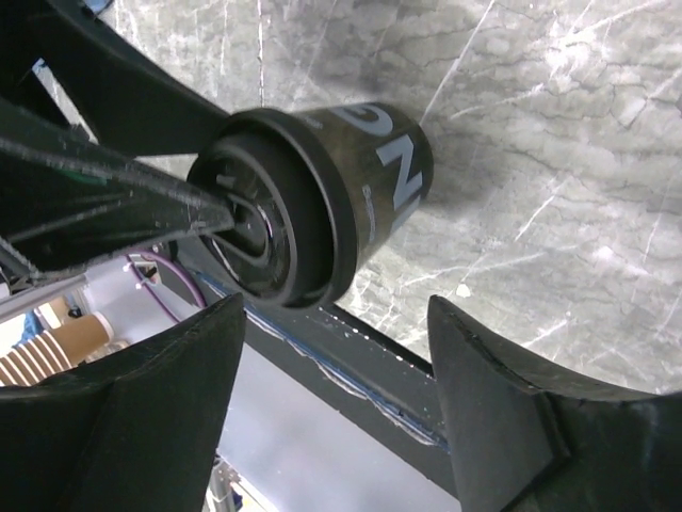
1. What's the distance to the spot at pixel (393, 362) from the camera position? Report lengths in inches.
12.7 in
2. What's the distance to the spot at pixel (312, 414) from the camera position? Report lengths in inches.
17.5 in
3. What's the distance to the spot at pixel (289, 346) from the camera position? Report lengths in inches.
16.0 in
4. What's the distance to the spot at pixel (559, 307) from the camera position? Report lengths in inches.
8.6 in
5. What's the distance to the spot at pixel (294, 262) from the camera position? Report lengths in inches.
6.1 in
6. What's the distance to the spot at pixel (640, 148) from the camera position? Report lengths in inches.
6.6 in
